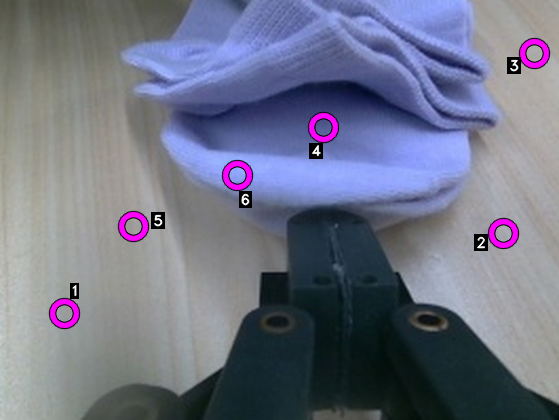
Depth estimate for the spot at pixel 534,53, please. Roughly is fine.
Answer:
roughly 15 cm
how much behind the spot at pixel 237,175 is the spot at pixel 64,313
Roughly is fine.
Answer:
roughly 2 cm
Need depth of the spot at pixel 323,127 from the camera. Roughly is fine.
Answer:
roughly 11 cm
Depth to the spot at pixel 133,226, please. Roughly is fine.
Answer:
roughly 12 cm
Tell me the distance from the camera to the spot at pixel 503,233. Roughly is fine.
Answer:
roughly 12 cm
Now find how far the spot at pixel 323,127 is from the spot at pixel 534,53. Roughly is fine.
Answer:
roughly 9 cm
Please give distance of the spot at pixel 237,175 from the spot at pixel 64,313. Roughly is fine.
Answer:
roughly 6 cm
